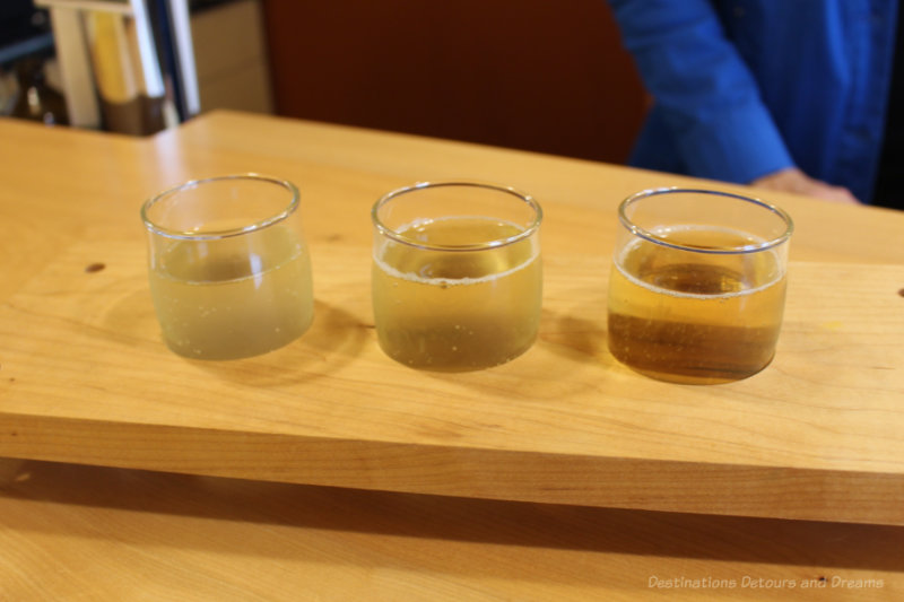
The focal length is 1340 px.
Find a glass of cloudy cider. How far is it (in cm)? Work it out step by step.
Pixel: (696, 284)
Edge pixels: (676, 381), (716, 191)
Size in pixels = √((716 - 676)² + (381 - 191)²) = 194 px
Actual size ≈ 6.8 cm
Distance from the camera = focal length · actual size / size in pixels = 1340 · 6.8 / 194 = 47.0 cm
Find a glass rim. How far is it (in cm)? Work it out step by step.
Pixel: (702, 250)
Edge pixels: (618, 211), (792, 232)
Size in pixels = √((792 - 618)² + (232 - 211)²) = 175 px
Actual size ≈ 6.2 cm
Distance from the camera = focal length · actual size / size in pixels = 1340 · 6.2 / 175 = 47.5 cm
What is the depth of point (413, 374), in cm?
48.1
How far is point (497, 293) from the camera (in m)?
0.47
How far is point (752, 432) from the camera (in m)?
0.45
